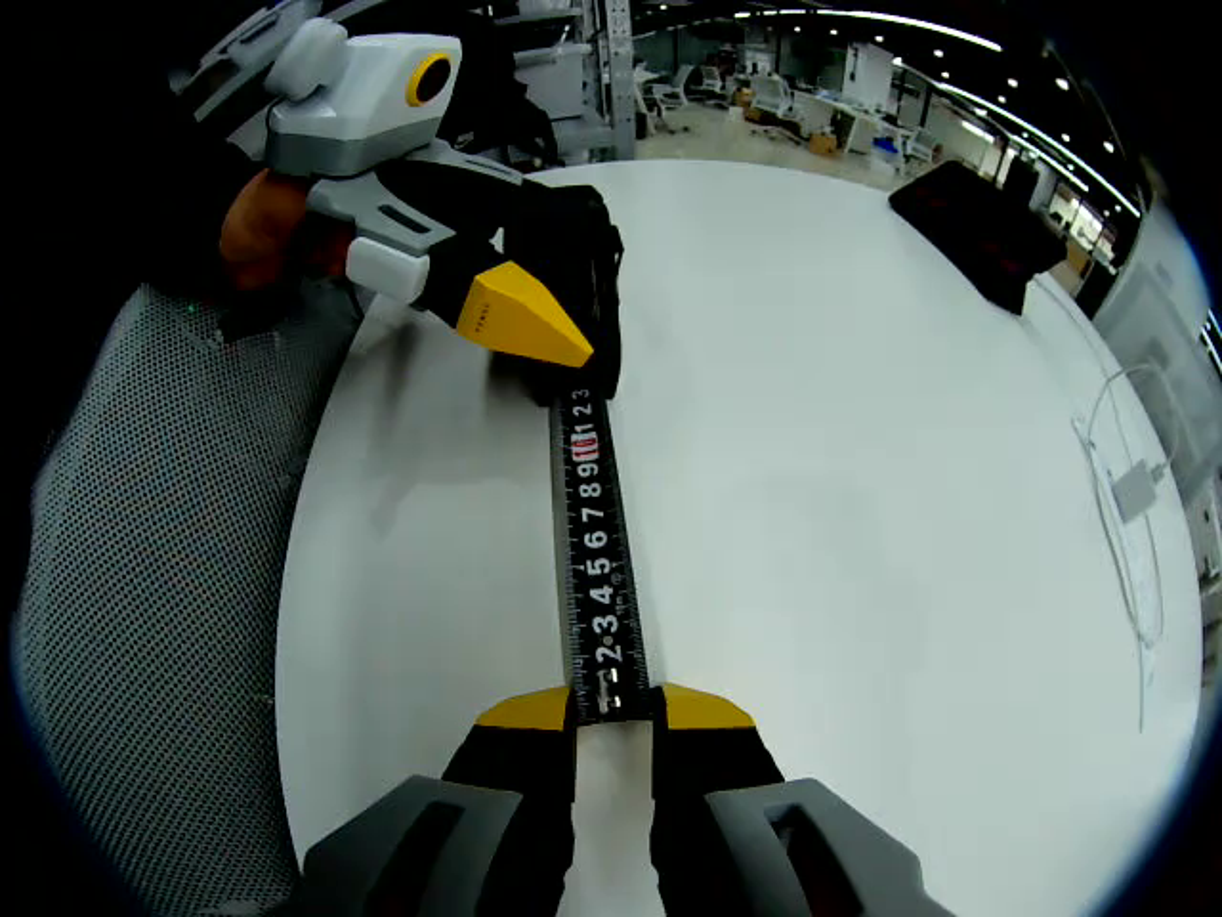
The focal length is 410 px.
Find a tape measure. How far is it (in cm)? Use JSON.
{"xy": [604, 644], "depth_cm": 11.3}
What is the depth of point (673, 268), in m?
0.25
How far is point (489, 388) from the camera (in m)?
0.20
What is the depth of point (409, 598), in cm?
13.9
